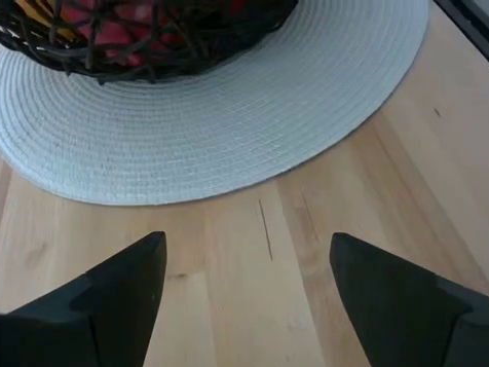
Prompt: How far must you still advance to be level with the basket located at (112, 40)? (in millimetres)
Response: Something like 112 mm.

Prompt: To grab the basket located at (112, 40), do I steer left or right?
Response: Left for the basket located at (112, 40).

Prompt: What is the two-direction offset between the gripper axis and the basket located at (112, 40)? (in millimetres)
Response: Move 72 mm left and 70 mm up.

